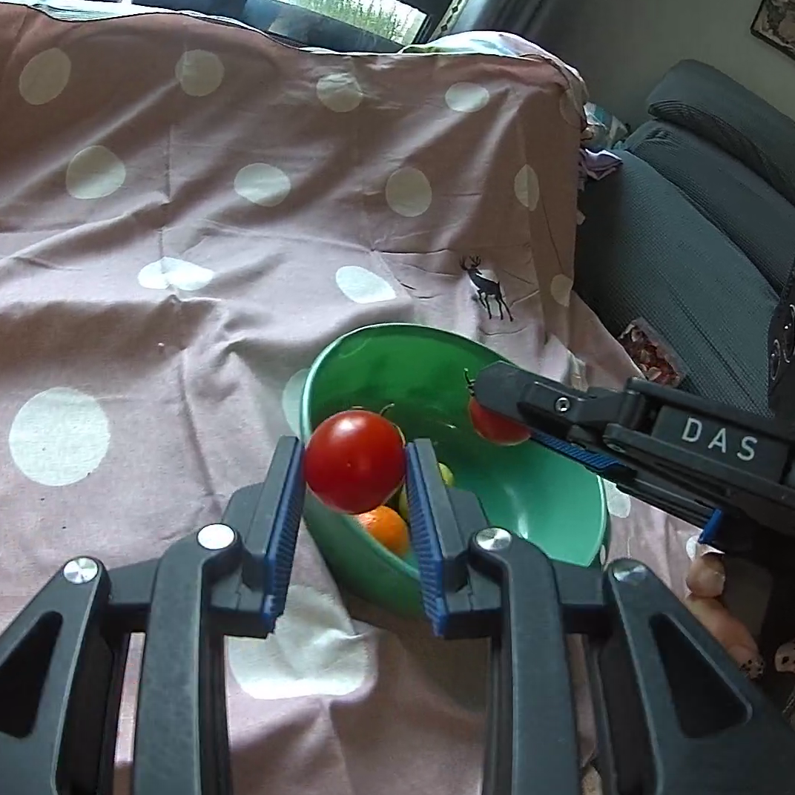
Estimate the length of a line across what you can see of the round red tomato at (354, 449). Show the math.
Physical span ~ 2.9 cm
Edges: (354, 409), (354, 515)
Span in pixels = 515 - 409 = 106 px
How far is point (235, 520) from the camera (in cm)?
8.7
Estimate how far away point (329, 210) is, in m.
0.553
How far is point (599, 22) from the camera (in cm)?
97.0
